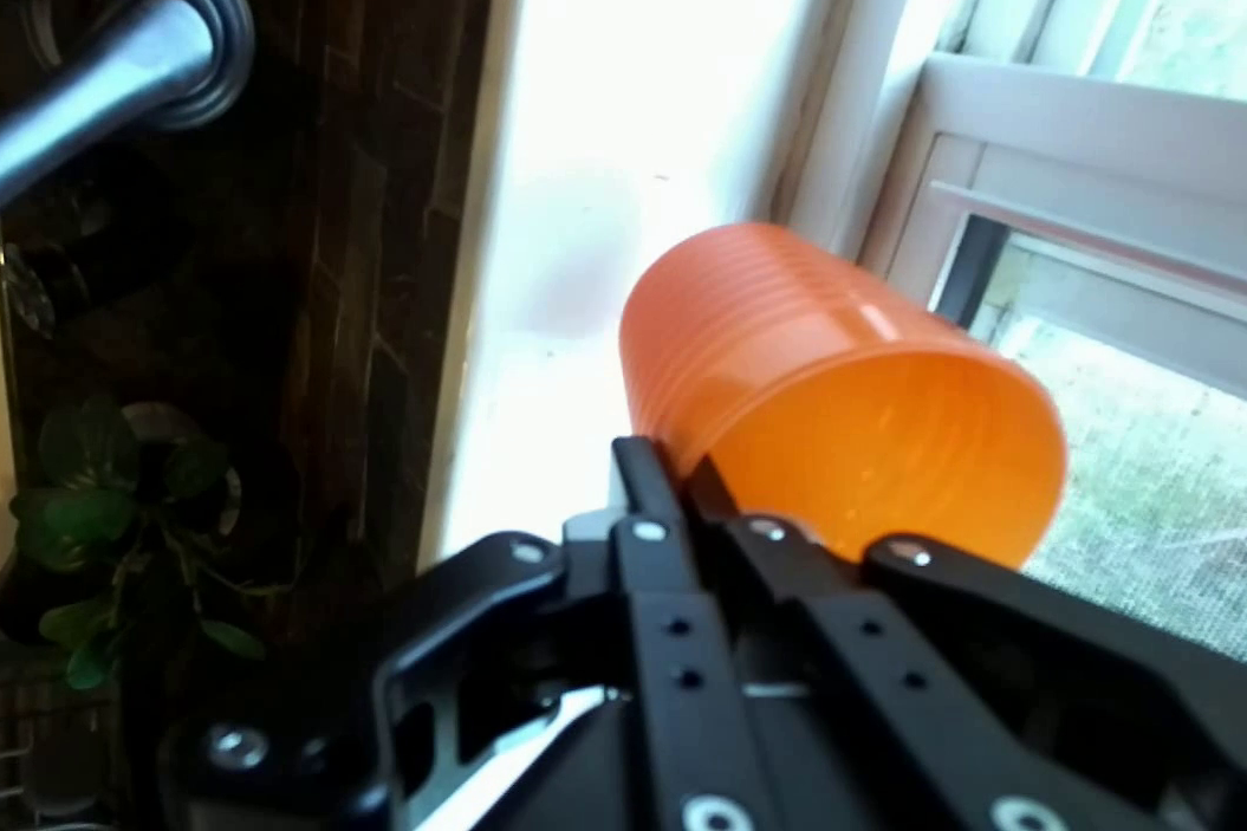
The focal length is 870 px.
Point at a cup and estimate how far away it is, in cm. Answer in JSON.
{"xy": [739, 305], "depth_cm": 17.0}
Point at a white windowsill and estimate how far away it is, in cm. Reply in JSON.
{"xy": [550, 336], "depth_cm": 23.9}
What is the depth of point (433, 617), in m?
0.106
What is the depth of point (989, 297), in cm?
26.7
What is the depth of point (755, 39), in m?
0.224
